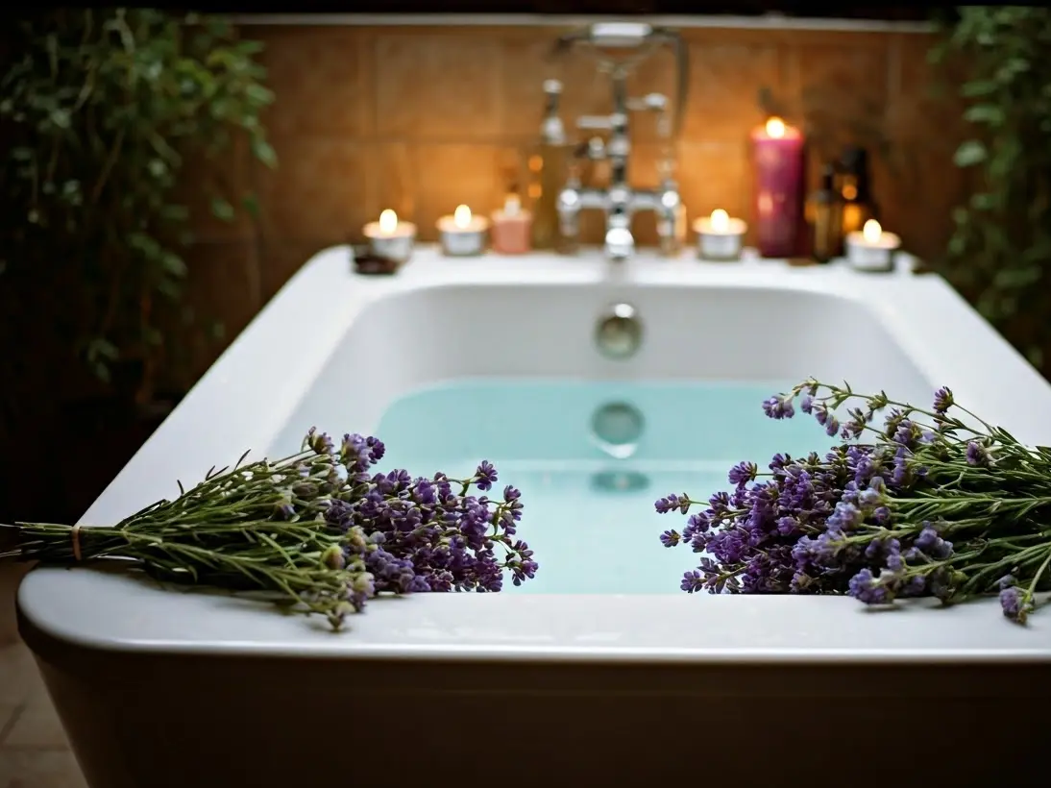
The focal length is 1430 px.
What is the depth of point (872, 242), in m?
2.604
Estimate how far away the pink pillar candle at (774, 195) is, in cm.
270.3
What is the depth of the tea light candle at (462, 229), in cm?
269.3
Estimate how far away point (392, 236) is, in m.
2.611
